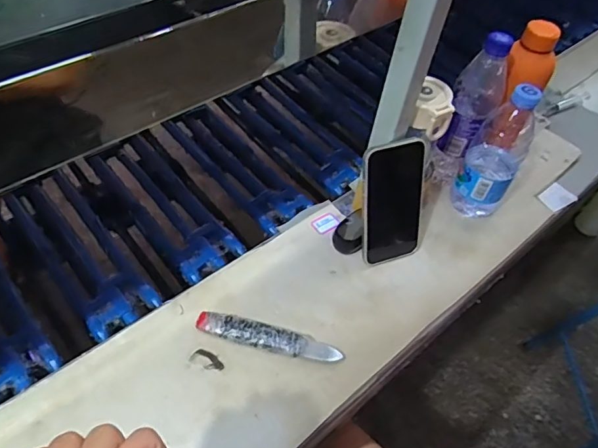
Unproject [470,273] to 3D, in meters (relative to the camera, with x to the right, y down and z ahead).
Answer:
(0.221, 0.064, 0.625)

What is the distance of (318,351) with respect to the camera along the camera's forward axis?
54.1 centimetres

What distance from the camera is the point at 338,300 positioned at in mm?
605

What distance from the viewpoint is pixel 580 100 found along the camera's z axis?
3.056 ft

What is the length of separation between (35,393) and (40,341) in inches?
4.86

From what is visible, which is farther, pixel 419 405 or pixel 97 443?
pixel 419 405

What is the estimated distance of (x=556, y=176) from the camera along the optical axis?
77.9cm

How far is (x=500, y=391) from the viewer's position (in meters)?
1.291

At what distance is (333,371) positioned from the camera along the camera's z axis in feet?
1.776

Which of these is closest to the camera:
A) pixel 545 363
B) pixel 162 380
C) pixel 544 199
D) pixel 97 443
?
pixel 97 443

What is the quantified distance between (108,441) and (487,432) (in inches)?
47.04

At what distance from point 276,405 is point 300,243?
217 millimetres

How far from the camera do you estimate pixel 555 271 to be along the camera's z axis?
1.580 metres

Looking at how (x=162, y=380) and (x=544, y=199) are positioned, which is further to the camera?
(x=544, y=199)

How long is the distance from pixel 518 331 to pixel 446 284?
35.57 inches

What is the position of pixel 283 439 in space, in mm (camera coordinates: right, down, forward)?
(-16, 221, 493)

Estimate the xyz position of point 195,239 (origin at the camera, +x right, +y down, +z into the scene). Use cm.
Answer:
(-15.3, 2.3, 71.8)

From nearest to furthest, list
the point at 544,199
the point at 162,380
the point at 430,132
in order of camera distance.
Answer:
the point at 162,380 → the point at 430,132 → the point at 544,199

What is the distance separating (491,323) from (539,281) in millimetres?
277

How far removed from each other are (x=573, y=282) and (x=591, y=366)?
30.4cm

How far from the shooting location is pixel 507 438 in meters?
1.215

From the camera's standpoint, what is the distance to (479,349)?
1.350m

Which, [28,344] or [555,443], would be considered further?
[555,443]
